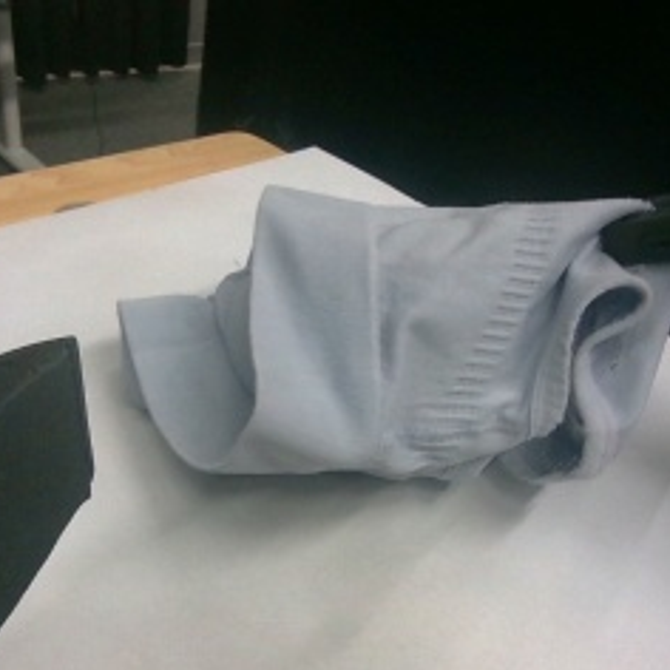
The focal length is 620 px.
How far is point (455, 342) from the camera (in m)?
0.252
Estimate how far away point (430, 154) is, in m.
1.068
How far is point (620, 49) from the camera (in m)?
0.776
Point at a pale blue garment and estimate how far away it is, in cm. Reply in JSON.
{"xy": [430, 342], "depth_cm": 25.1}
